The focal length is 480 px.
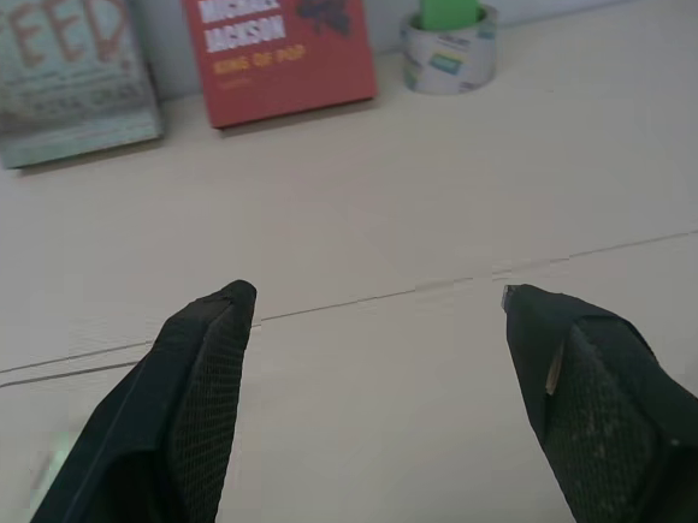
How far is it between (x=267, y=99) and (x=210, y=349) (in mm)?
425

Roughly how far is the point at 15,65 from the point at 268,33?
25.6 cm

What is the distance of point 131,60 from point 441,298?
39.2 centimetres

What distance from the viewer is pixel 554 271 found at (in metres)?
0.275

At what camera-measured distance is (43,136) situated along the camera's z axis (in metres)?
0.472

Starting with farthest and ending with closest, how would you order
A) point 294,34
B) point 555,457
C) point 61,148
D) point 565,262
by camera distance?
point 61,148
point 294,34
point 565,262
point 555,457

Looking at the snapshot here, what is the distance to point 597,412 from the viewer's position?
0.226 ft

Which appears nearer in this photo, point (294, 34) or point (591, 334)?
point (591, 334)

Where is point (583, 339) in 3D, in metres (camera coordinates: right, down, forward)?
(0.034, 0.012, 0.070)

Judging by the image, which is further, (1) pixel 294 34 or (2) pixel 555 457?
(1) pixel 294 34

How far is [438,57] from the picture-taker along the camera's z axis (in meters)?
0.439

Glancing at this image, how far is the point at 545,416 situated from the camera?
8.6 cm

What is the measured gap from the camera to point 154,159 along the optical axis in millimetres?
467

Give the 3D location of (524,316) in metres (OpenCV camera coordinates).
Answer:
(0.033, 0.010, 0.089)

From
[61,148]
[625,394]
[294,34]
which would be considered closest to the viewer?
[625,394]

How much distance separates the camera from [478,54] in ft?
1.437

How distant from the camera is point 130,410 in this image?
0.198 feet

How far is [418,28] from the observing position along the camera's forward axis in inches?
18.18

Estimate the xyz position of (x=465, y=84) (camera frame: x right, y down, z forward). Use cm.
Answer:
(11.1, -16.9, 45.4)

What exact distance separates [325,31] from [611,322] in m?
0.436

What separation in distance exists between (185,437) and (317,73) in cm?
43.8
